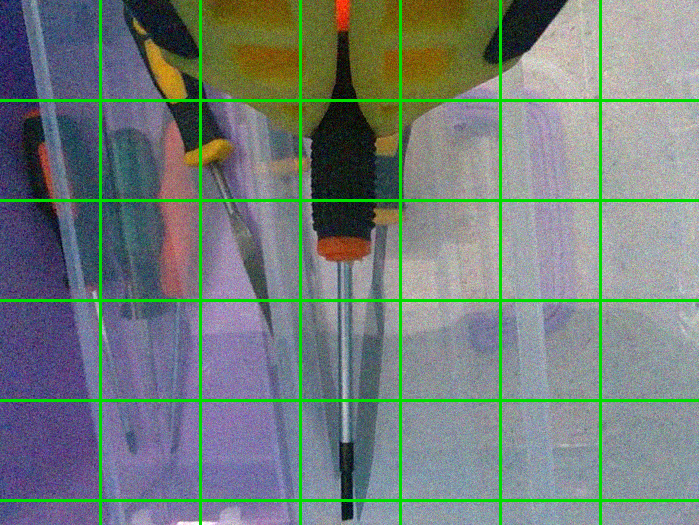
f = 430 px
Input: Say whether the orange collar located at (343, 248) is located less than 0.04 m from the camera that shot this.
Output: no
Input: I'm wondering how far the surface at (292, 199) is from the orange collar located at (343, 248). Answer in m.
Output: 0.073
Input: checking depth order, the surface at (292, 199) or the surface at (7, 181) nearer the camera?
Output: surface at (292, 199)
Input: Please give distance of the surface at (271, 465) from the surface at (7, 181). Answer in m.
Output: 0.207
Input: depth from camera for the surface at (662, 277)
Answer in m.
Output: 0.209
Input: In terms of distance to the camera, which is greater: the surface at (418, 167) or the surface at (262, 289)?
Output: surface at (418, 167)
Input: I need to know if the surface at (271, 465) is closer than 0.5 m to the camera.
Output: yes
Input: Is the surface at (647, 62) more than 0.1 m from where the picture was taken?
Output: yes
